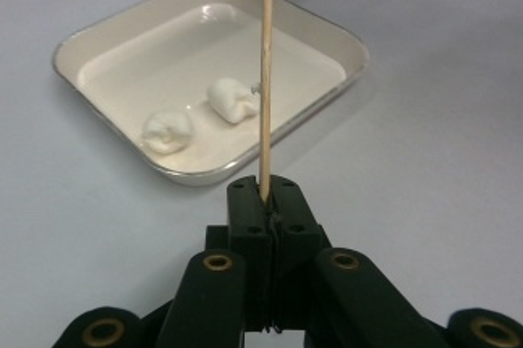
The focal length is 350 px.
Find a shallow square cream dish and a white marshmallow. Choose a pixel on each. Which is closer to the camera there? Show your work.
Shallow square cream dish: pixel (141, 62), depth ~ 23.5 cm
White marshmallow: pixel (232, 101), depth ~ 19.0 cm
Compare the depths: 19.0 < 23.5
Closer to the camera: white marshmallow
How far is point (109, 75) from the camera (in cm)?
23.0
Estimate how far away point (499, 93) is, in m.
0.21
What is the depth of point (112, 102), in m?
0.21
